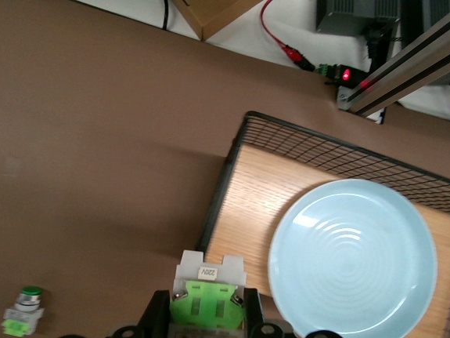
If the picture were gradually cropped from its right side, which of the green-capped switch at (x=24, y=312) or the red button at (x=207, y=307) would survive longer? the green-capped switch
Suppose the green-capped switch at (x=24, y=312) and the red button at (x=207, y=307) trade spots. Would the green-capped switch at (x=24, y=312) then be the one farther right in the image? yes
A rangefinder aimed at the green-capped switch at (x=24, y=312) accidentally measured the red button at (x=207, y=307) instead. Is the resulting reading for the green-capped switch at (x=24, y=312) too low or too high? too low
